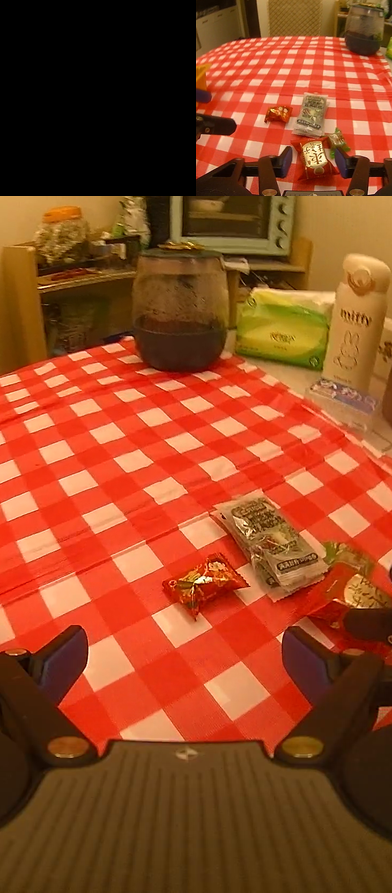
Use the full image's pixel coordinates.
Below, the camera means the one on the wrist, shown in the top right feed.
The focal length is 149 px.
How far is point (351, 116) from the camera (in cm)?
25.4
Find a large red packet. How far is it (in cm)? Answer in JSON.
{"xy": [315, 159], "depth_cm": 17.5}
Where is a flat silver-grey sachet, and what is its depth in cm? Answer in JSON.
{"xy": [311, 116], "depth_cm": 22.9}
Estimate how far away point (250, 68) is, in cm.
38.0
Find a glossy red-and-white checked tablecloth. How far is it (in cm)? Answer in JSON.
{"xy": [293, 72], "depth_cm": 35.5}
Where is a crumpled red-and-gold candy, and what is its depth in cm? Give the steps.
Location: (278, 114)
Edge pixels: (266, 113), (291, 114)
Apparent span = sqrt((291 - 266)^2 + (114 - 113)^2) = 25 px
Actual span ≈ 4.3 cm
Depth = focal length * actual span / apparent span = 149 * 4.3 / 25 = 25.6 cm
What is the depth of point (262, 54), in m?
0.44
